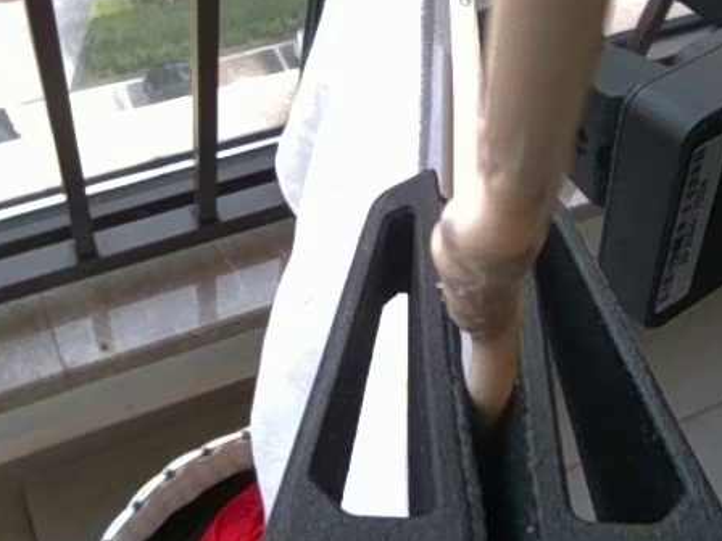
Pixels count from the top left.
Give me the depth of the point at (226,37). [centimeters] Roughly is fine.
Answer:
It's about 95 cm away.
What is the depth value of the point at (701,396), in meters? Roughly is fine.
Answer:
That's 1.50 m.
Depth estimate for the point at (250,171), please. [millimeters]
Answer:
Somewhere near 1140 mm.
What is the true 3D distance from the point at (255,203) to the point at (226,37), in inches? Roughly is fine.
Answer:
roughly 9 in
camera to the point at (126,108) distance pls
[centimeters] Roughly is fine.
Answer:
Maybe 98 cm.
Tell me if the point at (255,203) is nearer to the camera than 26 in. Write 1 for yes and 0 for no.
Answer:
0
